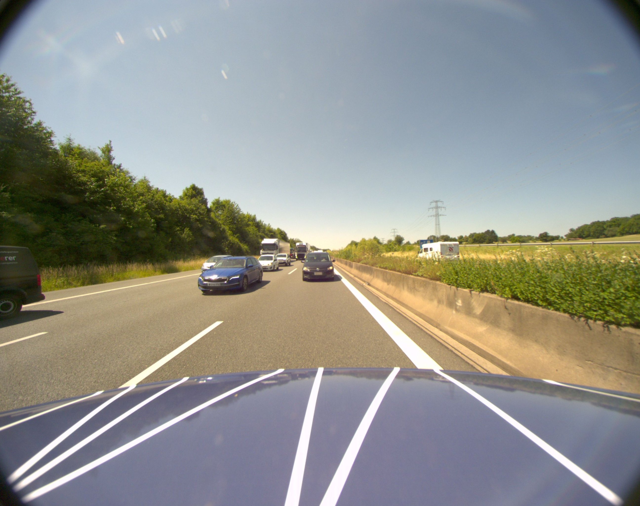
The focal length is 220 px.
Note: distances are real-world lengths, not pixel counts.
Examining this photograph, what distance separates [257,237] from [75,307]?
180 ft

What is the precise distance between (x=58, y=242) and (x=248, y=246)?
122ft

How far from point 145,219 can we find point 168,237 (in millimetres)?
10049

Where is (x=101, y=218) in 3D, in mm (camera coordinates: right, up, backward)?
(-17891, 2974, -18257)

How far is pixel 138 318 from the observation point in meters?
6.24

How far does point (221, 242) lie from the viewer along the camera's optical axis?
42419mm

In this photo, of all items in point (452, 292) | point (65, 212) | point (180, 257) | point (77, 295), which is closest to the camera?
point (452, 292)

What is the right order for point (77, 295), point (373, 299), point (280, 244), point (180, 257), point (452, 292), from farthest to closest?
1. point (280, 244)
2. point (180, 257)
3. point (77, 295)
4. point (373, 299)
5. point (452, 292)

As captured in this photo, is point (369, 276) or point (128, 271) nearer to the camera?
point (369, 276)

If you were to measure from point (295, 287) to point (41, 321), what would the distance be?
802 centimetres

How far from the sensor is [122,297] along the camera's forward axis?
924 cm

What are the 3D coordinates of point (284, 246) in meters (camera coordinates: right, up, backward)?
(-6.93, 1.64, -42.46)

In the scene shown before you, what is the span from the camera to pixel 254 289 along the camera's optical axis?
10.6 meters

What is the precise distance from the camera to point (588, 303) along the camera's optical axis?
2.27 metres

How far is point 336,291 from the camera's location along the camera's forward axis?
9.70 metres

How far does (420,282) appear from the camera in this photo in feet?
19.6

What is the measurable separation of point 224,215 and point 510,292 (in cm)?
5939

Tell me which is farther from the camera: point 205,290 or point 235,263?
point 235,263

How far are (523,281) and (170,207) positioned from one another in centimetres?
3655

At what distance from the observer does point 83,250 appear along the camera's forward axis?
1588 cm

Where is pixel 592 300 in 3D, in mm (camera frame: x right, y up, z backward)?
(2890, -474, -2395)

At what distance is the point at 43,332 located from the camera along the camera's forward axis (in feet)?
17.0

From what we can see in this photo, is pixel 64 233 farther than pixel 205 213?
No
